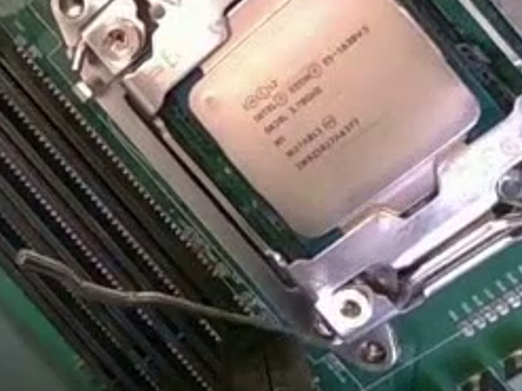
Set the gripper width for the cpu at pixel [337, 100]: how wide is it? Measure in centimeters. approx. 4.3 centimeters
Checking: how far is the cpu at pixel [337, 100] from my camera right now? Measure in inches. approx. 6.1 inches
